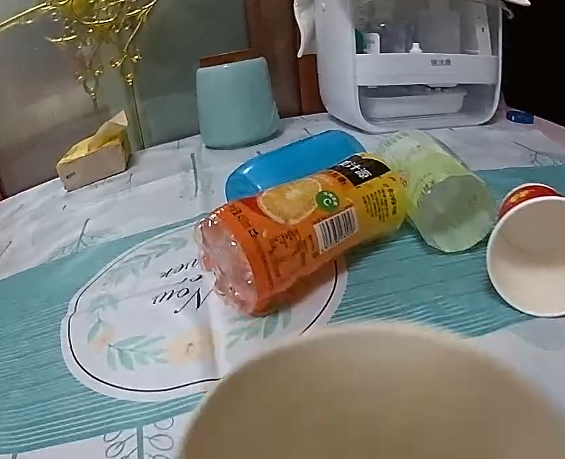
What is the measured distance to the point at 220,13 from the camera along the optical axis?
2.260 ft

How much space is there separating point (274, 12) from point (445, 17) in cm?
31.6

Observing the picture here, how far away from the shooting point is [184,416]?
0.585ft

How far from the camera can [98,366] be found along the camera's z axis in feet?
0.722

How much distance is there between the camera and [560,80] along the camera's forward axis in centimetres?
176.9

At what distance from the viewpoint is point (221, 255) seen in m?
0.231

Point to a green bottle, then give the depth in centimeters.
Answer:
(441, 190), 24.7 centimeters

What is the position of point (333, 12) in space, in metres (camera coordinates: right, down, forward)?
(0.054, -0.296, 0.511)

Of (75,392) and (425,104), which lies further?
(425,104)

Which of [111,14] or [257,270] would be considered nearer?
[257,270]

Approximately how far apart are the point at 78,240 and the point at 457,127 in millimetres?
522

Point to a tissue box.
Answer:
[95,156]

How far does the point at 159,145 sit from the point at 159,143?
0.060m

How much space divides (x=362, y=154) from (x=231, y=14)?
562 mm

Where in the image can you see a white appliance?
(413, 53)

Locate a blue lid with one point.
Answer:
[290,162]

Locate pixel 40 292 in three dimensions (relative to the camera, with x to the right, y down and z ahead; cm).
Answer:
(-20.8, 4.0, 31.4)

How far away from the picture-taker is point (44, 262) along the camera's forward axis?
36.5cm

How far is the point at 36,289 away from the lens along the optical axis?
322 millimetres

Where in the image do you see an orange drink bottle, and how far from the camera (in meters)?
[297,238], 0.225 meters

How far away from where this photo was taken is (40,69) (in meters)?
0.643

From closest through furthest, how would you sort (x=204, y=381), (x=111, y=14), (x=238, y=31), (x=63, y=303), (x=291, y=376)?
1. (x=291, y=376)
2. (x=204, y=381)
3. (x=63, y=303)
4. (x=111, y=14)
5. (x=238, y=31)

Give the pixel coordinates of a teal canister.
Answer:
[236,101]
